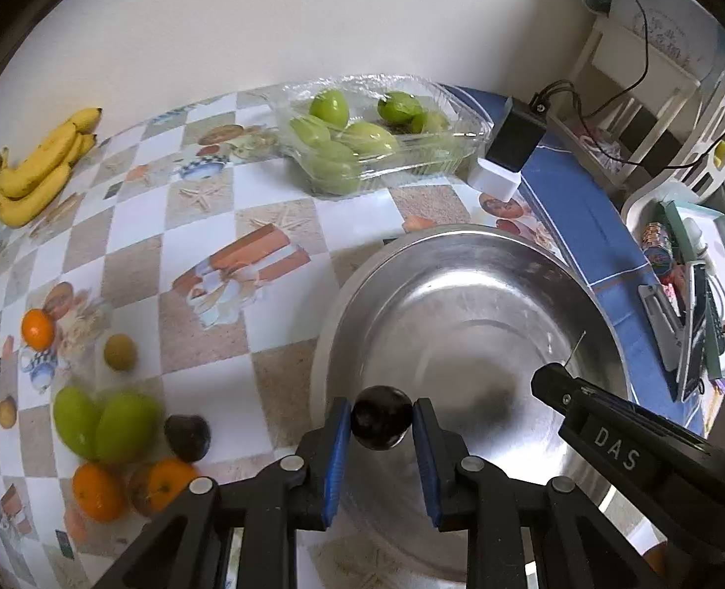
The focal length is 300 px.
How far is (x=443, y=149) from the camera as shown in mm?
235

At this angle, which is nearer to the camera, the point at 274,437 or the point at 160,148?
the point at 274,437

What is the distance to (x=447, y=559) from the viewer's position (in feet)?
0.36

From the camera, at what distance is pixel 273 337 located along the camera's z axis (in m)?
0.18

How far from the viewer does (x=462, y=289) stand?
213 mm

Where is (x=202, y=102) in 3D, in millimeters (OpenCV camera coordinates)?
(-219, -269, 313)

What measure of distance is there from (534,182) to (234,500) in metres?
0.39

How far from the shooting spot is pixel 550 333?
205 millimetres

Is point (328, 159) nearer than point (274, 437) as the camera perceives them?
No

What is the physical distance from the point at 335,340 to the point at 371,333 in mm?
35

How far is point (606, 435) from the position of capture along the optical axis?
62 mm

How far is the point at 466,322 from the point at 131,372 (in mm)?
239

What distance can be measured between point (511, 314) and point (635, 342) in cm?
17.3

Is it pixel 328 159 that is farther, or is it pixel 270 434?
pixel 328 159

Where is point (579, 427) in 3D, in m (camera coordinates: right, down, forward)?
(0.073, 0.043, 0.075)

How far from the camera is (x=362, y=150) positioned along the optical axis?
0.23 metres

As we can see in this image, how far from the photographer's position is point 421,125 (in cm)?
26.1

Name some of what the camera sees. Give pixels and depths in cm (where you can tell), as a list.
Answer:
- bananas (39, 168)
- charger (514, 141): 22.6 cm
- small orange (38, 329)
- table (284, 368): 17.6 cm
